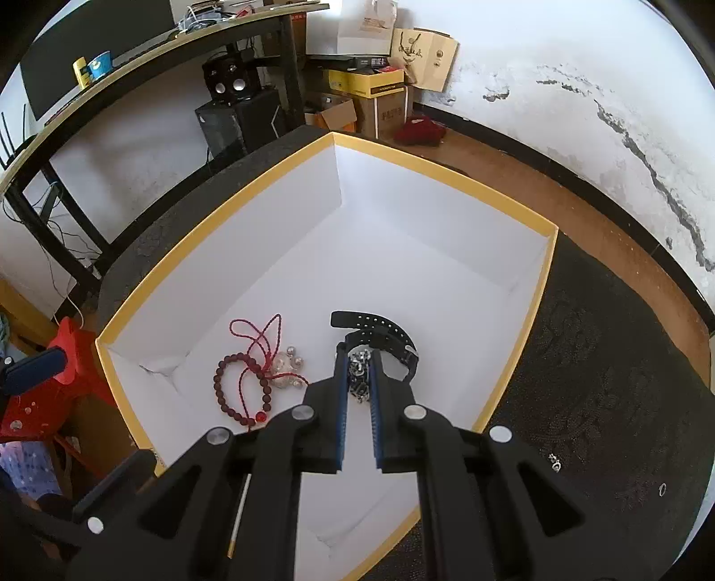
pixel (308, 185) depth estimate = 27.2 centimetres
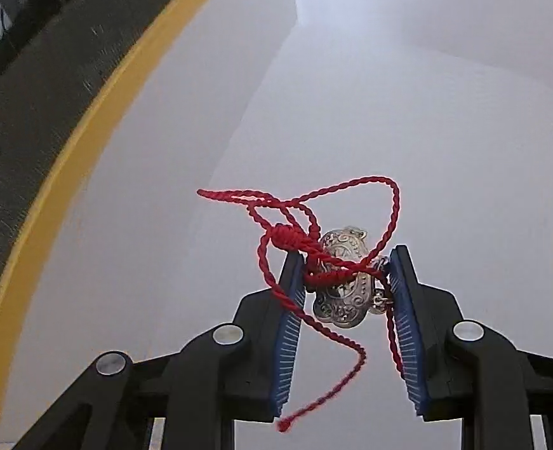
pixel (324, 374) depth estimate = 17.8 centimetres
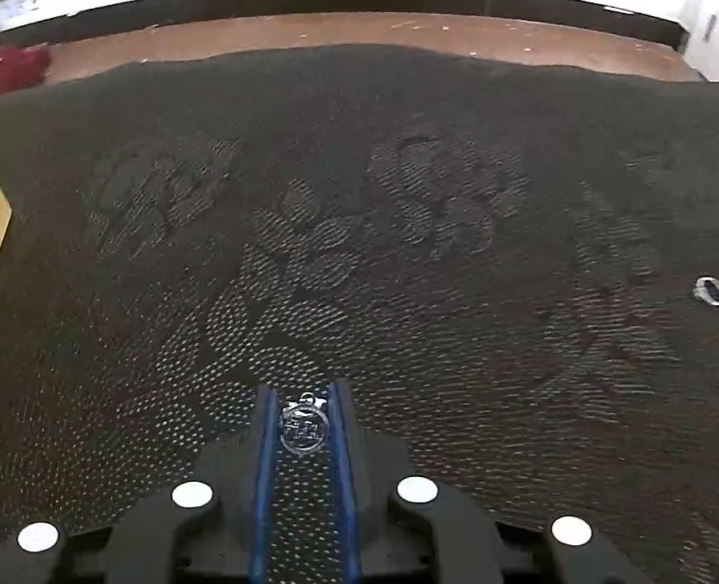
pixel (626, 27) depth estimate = 138.8 centimetres
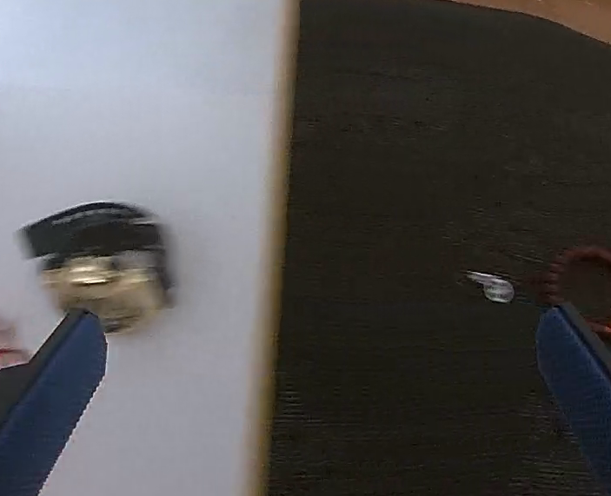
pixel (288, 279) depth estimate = 28.4 centimetres
